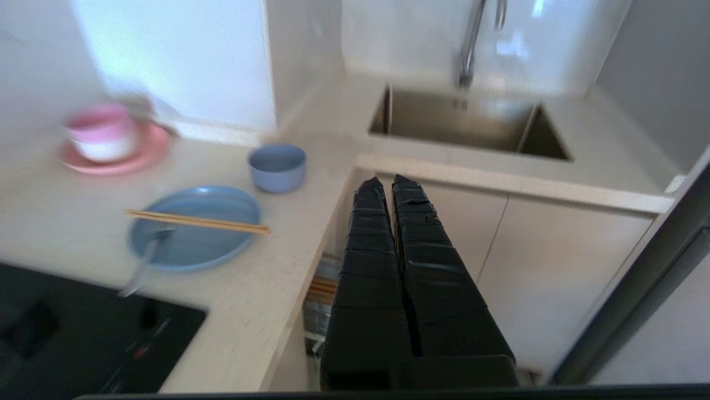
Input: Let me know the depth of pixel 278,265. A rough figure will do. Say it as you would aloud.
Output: Five hundred forty-three millimetres
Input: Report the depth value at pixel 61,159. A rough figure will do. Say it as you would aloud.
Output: Seven hundred twenty-two millimetres
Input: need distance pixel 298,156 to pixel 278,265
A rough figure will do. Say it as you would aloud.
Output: Two hundred fifty-six millimetres
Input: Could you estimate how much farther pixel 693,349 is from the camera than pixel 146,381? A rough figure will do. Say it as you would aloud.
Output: Four hundred seventy-seven millimetres
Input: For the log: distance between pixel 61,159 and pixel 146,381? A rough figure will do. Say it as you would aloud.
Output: Five hundred sixty-eight millimetres
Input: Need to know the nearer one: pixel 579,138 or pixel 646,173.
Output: Pixel 646,173
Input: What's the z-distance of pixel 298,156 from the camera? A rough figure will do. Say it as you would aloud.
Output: Seven hundred seventeen millimetres
